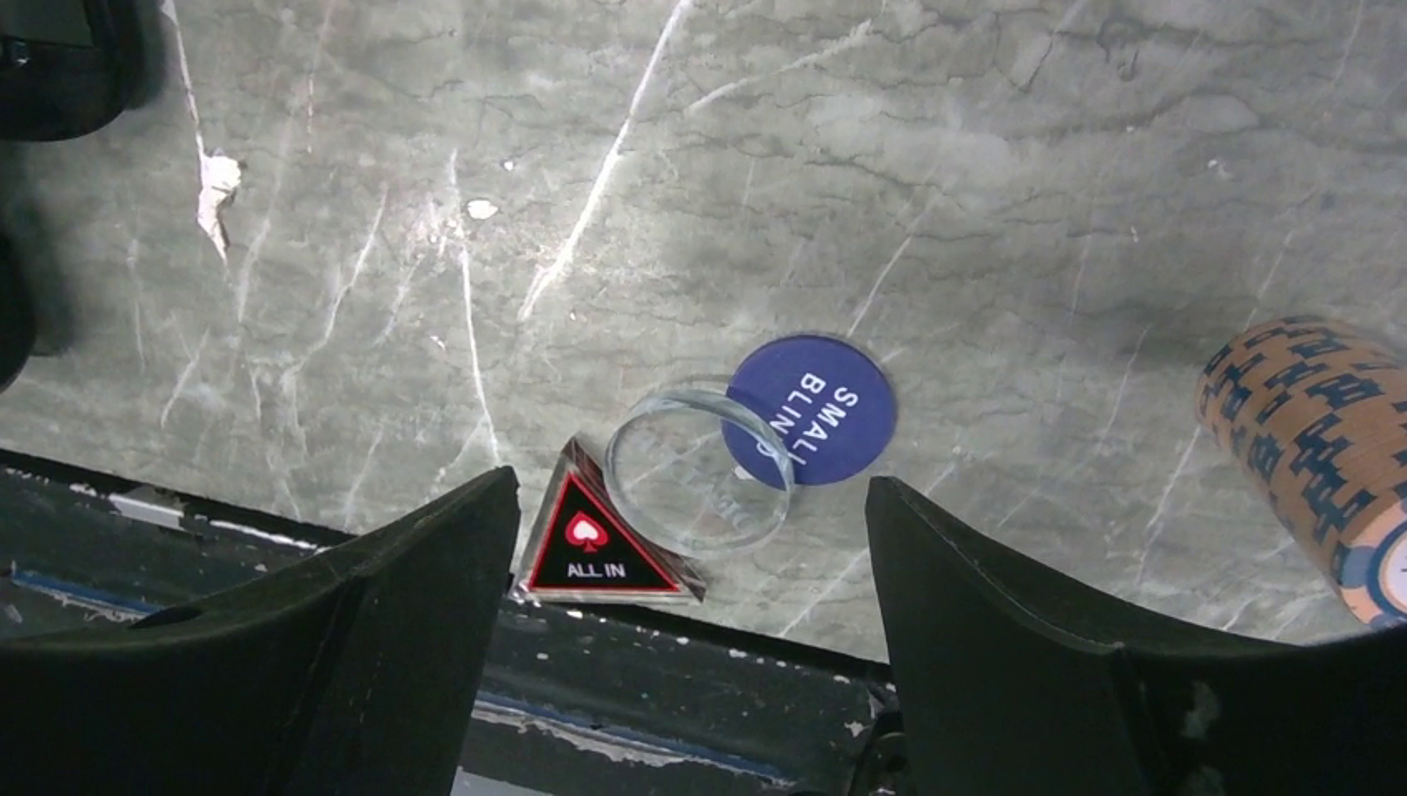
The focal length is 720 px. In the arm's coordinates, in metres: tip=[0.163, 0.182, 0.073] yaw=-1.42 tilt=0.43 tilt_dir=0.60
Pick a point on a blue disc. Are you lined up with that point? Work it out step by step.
Blue disc: pixel (808, 382)
Going straight down, the gripper lands at: (741, 359)
Error right in the picture ≈ 0.018 m
Error up in the picture ≈ -0.005 m
Picture right, in the arm's axes = (cos(yaw), sin(yaw)) = (cos(-1.42), sin(-1.42)) = (0.150, -0.989)
Picture up, in the arm's axes = (-sin(yaw), cos(yaw)) = (0.989, 0.150)
Move = error right * picture right + error up * picture up = 0.018 * (0.150, -0.989) + (-0.005) * (0.989, 0.150) = (-0.002, -0.019) m
Goal = tip + move = (0.163, 0.182) + (-0.002, -0.019) = (0.161, 0.163) m
Length of the move = sqrt((-0.002)^2 + (-0.019)^2) = 0.019 m
Lined up (within 0.02 m)? 0.019 < 0.02, so yes
